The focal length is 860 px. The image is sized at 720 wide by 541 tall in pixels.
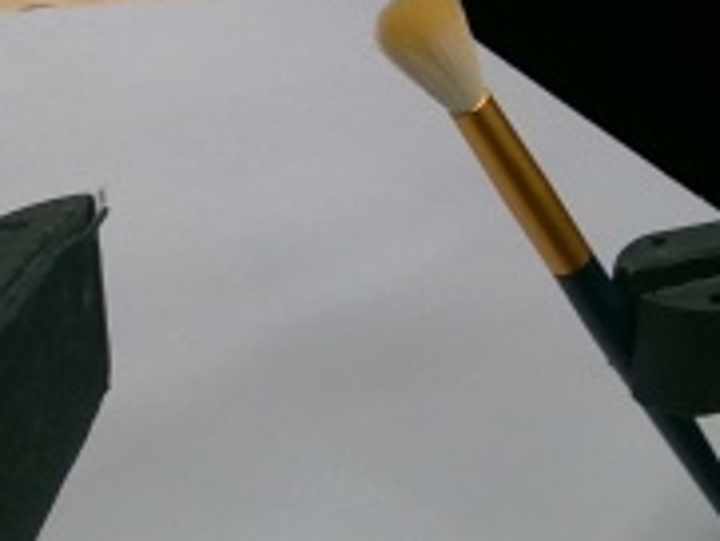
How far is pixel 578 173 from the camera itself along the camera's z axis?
1.590 ft

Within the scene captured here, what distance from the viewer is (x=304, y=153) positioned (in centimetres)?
41.1

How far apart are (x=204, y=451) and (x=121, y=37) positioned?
25.5cm

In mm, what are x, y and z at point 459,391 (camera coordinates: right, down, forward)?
(37, 44, 325)

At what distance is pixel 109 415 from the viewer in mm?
267

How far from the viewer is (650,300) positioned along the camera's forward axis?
147mm

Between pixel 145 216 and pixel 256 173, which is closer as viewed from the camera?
pixel 145 216

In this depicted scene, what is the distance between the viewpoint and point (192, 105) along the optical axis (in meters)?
0.409

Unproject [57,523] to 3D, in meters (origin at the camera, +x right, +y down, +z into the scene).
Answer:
(-0.082, 0.068, 0.237)

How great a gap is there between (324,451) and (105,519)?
73mm

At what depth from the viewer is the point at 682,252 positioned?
158mm

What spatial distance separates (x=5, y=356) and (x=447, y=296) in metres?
0.299

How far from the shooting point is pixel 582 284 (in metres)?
0.145

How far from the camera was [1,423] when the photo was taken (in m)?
0.075

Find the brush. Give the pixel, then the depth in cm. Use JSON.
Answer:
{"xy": [519, 184], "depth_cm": 13.2}

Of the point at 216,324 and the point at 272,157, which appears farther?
the point at 272,157

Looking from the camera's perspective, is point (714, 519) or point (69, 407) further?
point (714, 519)

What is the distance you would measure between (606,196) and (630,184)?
2.9 cm
